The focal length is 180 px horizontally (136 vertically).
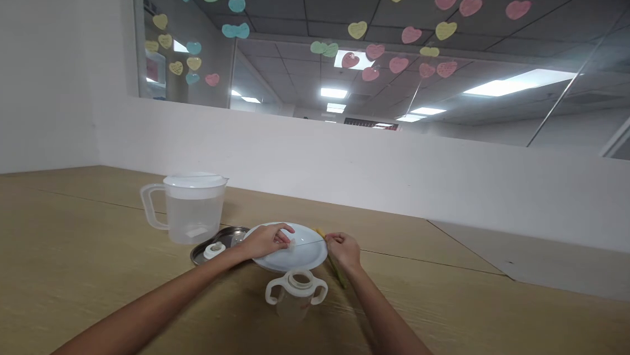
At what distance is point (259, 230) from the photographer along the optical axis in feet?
1.064

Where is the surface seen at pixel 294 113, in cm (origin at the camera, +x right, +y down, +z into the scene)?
(-60.4, -241.1, 503.2)

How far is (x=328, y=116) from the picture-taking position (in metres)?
5.707

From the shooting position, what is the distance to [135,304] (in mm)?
193

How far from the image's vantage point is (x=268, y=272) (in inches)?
15.06

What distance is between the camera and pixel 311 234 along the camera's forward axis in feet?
1.558

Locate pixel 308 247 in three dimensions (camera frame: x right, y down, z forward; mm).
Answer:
(-19, 237, 452)

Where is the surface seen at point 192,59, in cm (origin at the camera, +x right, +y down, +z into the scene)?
(-55.3, -69.9, 73.5)

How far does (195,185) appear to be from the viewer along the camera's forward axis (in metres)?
0.380

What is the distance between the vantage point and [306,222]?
0.725 meters

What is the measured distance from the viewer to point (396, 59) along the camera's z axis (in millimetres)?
754

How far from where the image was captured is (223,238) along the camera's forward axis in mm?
473
